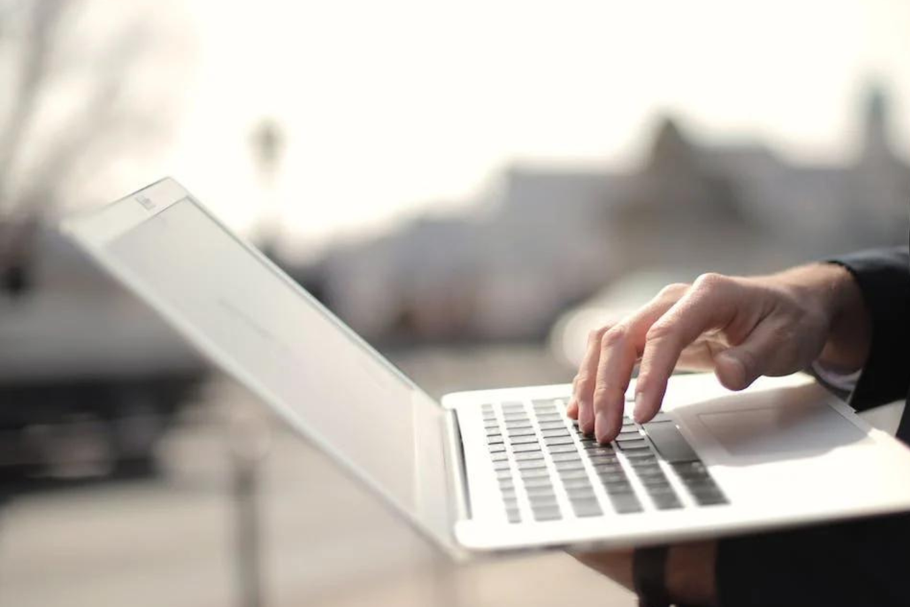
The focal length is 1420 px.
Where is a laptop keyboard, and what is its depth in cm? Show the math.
Location: (588, 465)
Edge pixels: (489, 449), (722, 493)
Apparent size = √((722 − 489)² + (493 − 449)²) = 237 px
Real size ≈ 10.6 cm
Depth = focal length × real size / apparent size = 1420 × 10.6 / 237 = 63.5 cm
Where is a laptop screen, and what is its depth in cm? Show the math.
Location: (291, 355)
Edge pixels: (120, 202), (450, 494)
Apparent size = √((450 − 120)² + (494 − 202)²) = 441 px
Real size ≈ 19.1 cm
Depth = focal length × real size / apparent size = 1420 × 19.1 / 441 = 61.5 cm
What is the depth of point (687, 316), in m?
0.66
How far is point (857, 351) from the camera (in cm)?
73.4
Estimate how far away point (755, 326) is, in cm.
68.7
